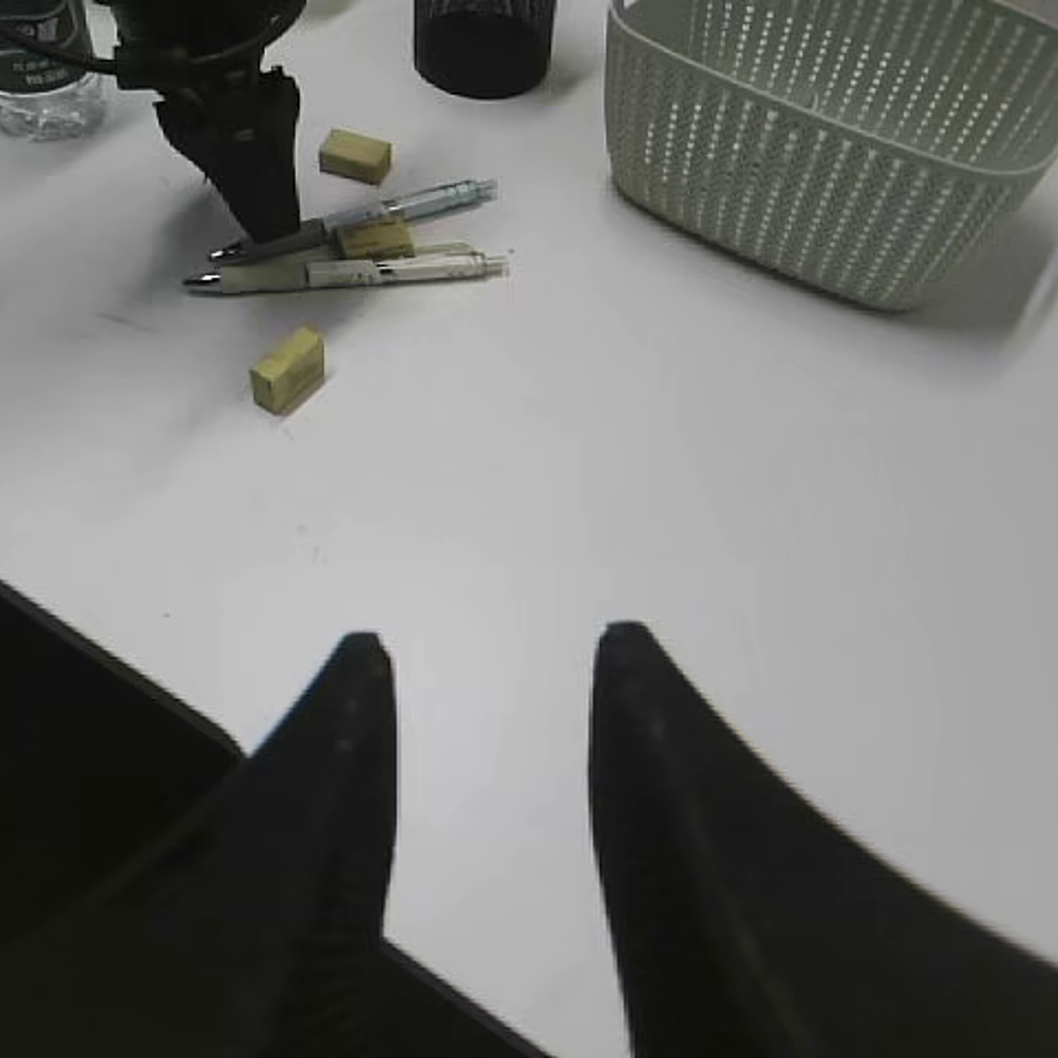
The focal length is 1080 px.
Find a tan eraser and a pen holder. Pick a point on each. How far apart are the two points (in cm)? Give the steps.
Tan eraser: pixel (351, 155), depth ≈ 53.6 cm
Pen holder: pixel (483, 49), depth ≈ 57.5 cm
Gap across the image ≈ 9.3 cm
Depth gap = 57.5 - 53.6 = 3.9 cm
Straight-line distance = √(gap across the image² + depth gap²) = √(9.3² + 3.9²) = 10.1 cm
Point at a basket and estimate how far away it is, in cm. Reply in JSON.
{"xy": [845, 142], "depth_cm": 44.5}
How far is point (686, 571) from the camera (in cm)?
40.9
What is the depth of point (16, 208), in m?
0.510
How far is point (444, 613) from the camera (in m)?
0.390
